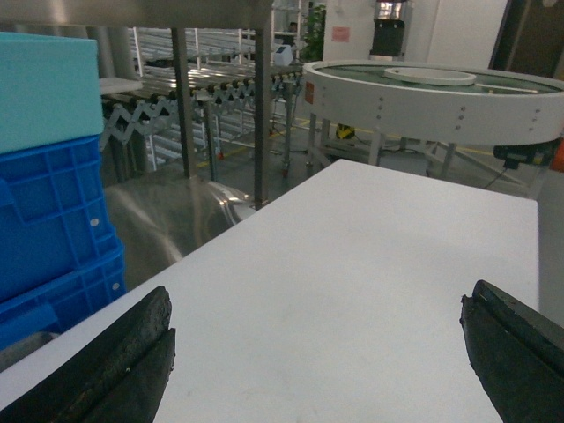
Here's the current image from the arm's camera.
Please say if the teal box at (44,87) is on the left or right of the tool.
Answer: Left, no doubt.
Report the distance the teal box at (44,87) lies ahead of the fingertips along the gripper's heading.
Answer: 30.3 centimeters forward.
